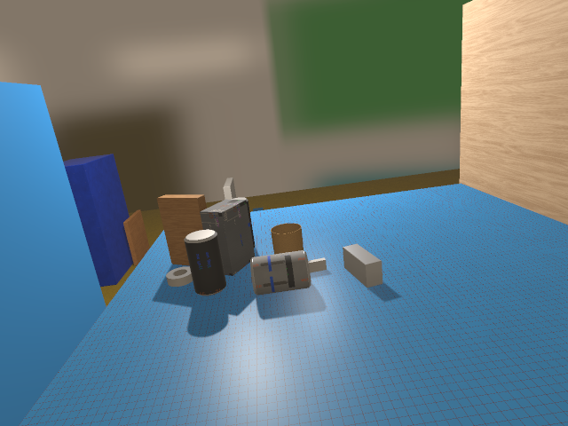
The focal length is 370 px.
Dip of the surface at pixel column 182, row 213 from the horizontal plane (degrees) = 90
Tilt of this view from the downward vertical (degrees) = 73
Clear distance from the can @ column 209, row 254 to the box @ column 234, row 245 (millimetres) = 28
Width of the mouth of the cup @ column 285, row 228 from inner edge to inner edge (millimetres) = 69
